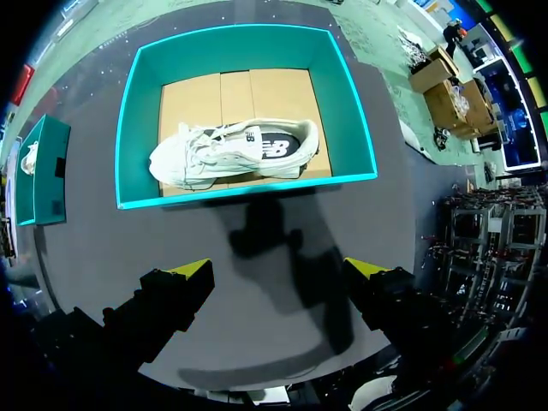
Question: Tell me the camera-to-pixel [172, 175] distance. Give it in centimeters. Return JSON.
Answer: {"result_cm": 25.1}

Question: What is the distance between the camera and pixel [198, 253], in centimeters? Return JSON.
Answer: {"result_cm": 32.1}

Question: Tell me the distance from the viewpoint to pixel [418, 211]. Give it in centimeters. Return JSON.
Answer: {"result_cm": 134.3}

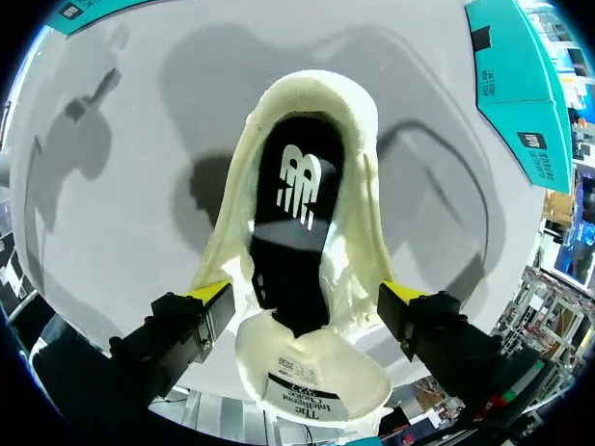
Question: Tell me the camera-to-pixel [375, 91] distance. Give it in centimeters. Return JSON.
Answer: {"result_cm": 16.3}

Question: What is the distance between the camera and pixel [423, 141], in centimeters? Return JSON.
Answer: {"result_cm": 18.4}

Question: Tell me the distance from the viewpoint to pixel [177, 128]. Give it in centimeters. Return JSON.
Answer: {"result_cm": 15.2}

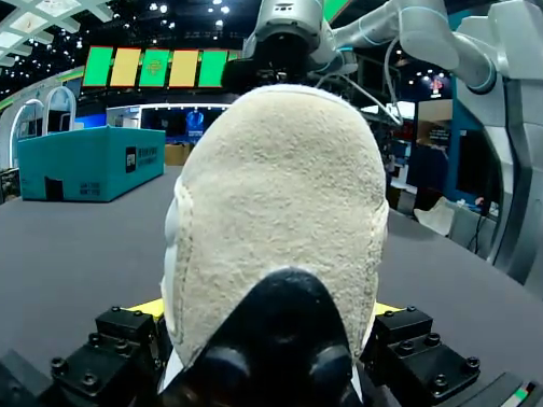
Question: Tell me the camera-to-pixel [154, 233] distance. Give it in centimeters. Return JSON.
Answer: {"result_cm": 25.1}

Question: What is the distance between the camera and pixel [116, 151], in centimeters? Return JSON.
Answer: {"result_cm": 35.8}

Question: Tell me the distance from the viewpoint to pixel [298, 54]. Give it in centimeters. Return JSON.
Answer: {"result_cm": 25.3}

